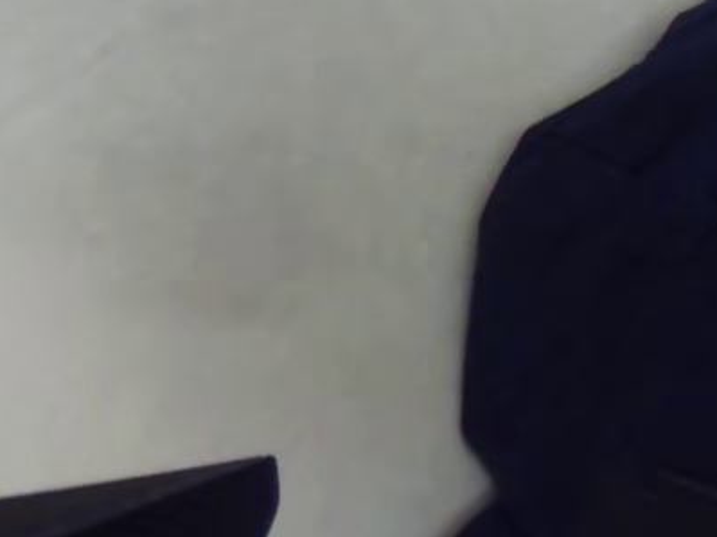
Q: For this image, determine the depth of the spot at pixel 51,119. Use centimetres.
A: Maybe 19.8 cm.
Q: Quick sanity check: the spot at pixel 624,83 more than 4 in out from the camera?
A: yes
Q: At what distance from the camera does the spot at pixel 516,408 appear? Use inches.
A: Maybe 6.8 in.
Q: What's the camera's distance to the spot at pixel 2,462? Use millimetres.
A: It's about 179 mm away.
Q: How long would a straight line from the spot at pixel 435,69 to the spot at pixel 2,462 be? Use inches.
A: Close to 7.7 in.
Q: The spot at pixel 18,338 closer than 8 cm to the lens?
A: no
